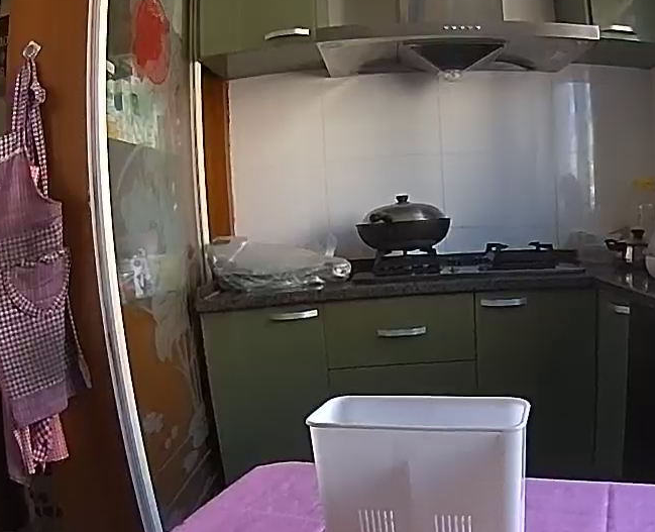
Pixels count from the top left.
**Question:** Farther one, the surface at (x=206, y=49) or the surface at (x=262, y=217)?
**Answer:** I'd go with the surface at (x=262, y=217).

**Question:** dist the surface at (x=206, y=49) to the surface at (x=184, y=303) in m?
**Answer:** They're about 0.88 m apart.

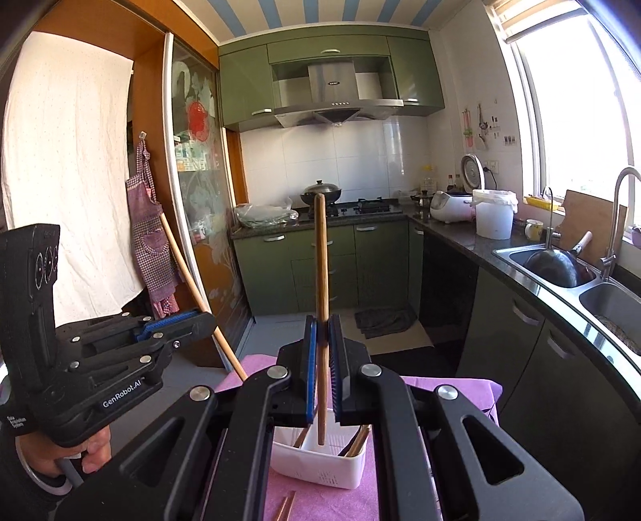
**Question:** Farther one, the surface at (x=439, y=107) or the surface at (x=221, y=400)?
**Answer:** I'd go with the surface at (x=439, y=107).

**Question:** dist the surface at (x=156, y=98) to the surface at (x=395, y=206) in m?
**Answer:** They're about 1.80 m apart.

